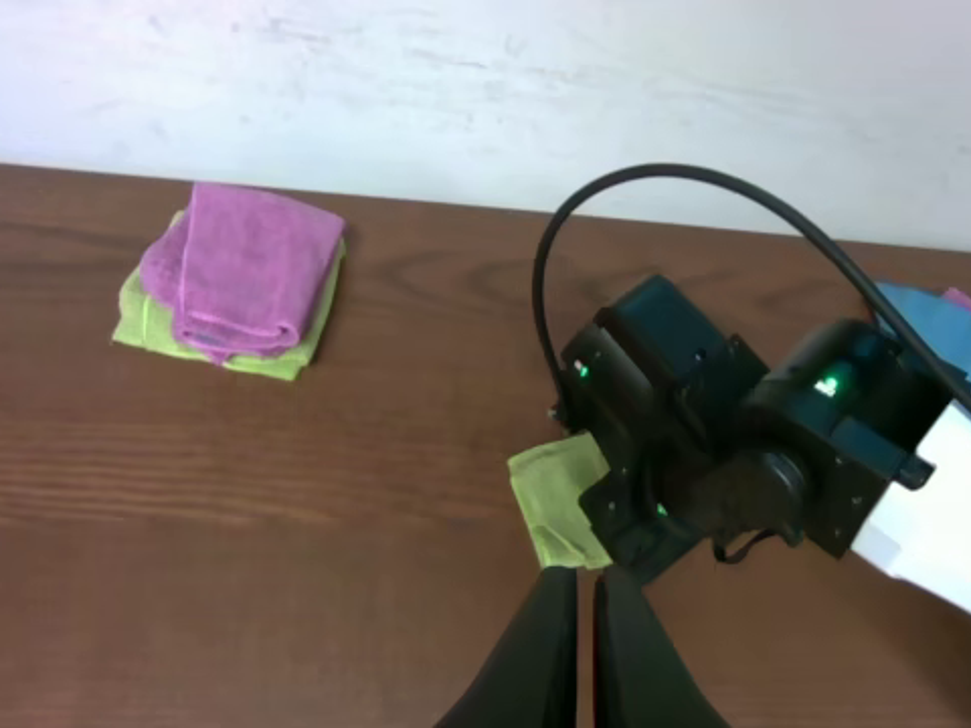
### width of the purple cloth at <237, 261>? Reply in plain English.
The physical width of the purple cloth at <237, 261> comes out to 145 millimetres.

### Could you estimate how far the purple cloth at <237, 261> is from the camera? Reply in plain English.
The range from the camera to the purple cloth at <237, 261> is 518 millimetres.

